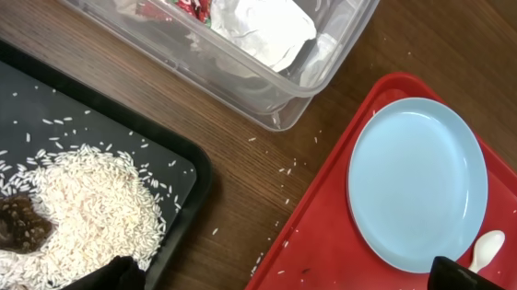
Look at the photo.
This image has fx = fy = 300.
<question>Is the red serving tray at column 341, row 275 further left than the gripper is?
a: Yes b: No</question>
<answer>b</answer>
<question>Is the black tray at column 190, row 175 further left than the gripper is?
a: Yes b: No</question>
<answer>a</answer>
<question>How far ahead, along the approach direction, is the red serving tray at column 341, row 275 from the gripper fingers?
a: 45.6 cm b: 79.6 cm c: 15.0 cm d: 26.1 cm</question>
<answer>c</answer>
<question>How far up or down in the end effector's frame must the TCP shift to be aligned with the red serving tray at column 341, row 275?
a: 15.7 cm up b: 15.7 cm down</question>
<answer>b</answer>
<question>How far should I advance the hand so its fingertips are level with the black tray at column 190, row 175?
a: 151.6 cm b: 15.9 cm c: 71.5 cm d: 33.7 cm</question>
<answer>b</answer>
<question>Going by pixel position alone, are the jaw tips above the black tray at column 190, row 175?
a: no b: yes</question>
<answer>a</answer>
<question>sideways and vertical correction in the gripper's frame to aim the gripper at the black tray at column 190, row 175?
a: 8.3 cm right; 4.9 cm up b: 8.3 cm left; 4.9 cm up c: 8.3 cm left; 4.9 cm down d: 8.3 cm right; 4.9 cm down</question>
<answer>c</answer>
